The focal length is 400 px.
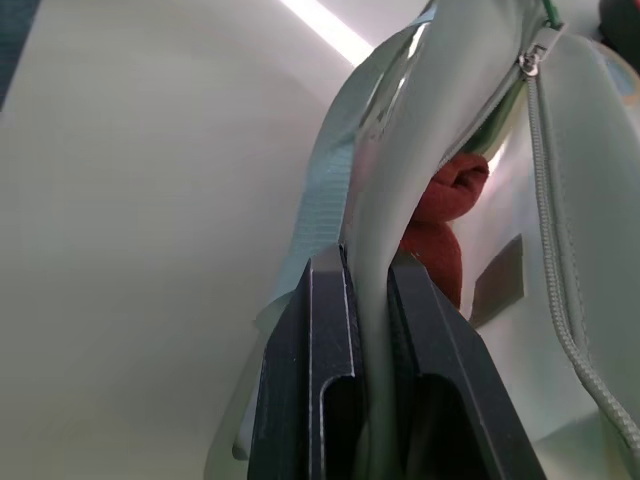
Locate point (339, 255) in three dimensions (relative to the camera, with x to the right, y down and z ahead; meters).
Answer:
(0.005, 0.003, 0.078)

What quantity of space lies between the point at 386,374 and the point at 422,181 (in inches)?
1.52

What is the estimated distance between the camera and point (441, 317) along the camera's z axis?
0.064 metres

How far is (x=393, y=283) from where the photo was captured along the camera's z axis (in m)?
0.071

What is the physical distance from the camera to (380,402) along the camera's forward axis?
0.064m

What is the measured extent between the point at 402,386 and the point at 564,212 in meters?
0.068

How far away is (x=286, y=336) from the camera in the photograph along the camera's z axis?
0.063 meters

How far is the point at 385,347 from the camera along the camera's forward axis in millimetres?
67

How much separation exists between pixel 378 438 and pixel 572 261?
63 mm

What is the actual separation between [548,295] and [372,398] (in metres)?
0.050

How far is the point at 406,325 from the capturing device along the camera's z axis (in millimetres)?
63

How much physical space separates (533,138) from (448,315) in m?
0.074

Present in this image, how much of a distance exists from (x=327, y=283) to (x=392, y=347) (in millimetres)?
15

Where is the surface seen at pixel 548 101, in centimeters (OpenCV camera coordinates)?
(6.9, -4.1, 11.6)

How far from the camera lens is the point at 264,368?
0.197ft

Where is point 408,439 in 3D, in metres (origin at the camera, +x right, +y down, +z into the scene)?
(0.014, 0.031, 0.061)

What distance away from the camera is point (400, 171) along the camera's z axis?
0.079 meters

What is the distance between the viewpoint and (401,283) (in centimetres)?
6.9
